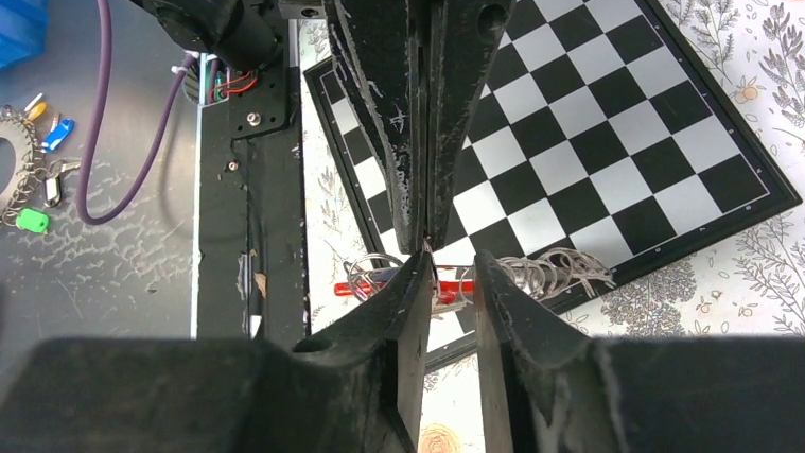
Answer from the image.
> What is the current distance between the fingertips and the black-and-white chessboard at <616, 167>?
1: 0.119 m 2: 0.546 m 3: 1.169 m 4: 0.255 m
4
